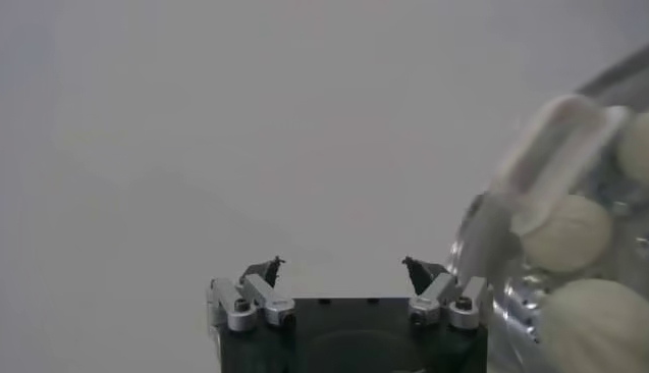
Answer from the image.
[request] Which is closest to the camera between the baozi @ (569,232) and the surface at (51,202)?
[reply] baozi @ (569,232)
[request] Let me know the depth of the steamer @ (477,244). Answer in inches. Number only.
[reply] 13.3
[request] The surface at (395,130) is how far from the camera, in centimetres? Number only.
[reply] 56.8
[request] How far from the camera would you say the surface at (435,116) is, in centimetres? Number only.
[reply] 57.3
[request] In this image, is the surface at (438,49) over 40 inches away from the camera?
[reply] No
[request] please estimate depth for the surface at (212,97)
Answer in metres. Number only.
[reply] 0.554
